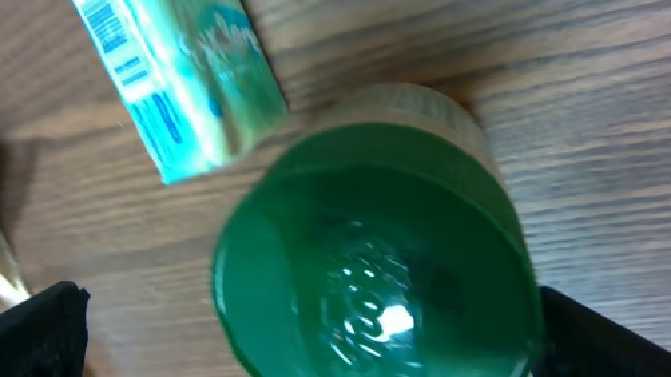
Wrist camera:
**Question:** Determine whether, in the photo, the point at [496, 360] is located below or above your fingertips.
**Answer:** below

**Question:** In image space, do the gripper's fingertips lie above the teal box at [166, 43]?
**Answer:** no

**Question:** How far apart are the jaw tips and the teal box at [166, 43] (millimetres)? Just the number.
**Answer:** 76

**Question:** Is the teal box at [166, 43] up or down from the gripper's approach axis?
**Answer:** up

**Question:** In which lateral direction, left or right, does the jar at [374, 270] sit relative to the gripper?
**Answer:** right

